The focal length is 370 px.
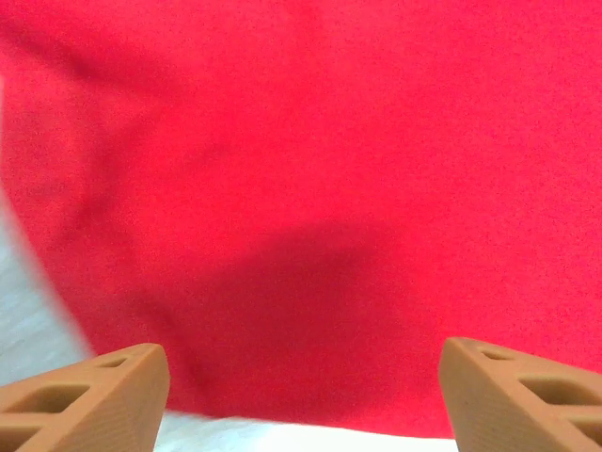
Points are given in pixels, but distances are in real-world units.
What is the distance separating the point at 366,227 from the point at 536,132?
7.8cm

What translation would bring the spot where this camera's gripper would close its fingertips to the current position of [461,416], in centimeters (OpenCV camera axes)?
(3.7, 1.0, -1.0)

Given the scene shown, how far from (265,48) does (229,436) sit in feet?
0.52

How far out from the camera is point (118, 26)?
0.514 feet

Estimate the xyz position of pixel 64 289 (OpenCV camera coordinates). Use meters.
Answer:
(-0.097, 0.027, 0.152)

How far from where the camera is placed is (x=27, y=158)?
0.16 meters

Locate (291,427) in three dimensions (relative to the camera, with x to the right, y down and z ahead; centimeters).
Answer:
(-0.2, 8.0, 14.3)

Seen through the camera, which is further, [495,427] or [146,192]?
[146,192]

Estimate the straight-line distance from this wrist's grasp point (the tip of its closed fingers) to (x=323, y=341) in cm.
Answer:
5.1

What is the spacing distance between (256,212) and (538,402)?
0.362 feet

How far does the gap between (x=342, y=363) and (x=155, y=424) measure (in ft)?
0.24

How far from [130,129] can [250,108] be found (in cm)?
5.2

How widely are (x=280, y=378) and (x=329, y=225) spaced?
6.3 cm

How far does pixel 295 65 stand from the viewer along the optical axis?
0.502 feet

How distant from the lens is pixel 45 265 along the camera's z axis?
0.15 m

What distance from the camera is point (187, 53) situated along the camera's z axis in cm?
15.5

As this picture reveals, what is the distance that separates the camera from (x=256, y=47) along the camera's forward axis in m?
0.15

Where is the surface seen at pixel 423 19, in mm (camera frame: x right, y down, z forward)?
(53, -85, 152)

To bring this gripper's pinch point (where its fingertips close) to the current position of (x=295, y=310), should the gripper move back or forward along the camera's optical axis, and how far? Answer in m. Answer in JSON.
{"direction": "forward", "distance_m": 0.051}

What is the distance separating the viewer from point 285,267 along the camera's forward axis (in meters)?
0.15

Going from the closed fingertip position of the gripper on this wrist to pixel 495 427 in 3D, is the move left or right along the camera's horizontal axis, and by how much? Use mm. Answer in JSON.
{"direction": "right", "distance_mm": 37}

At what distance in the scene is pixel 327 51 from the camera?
0.502ft

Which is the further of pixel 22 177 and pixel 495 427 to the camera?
pixel 22 177

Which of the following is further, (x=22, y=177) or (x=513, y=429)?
(x=22, y=177)

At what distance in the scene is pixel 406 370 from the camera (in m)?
0.14
